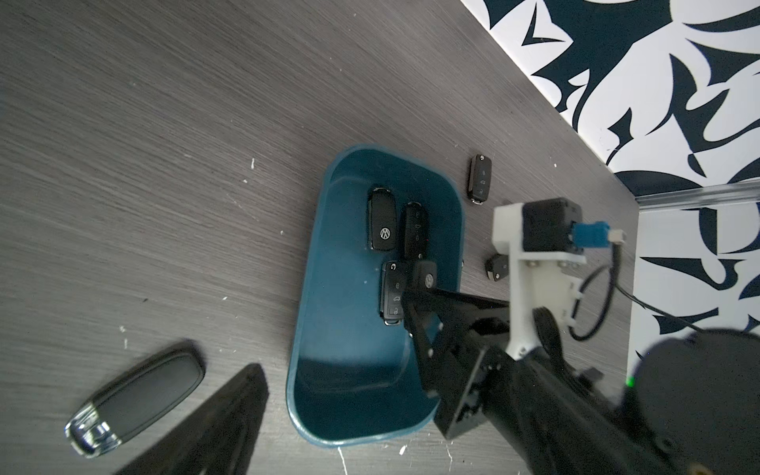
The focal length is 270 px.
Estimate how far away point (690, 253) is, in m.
0.642
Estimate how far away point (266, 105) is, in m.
0.268
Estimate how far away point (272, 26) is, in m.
0.277
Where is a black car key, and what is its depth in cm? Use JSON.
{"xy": [479, 187], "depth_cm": 39.2}
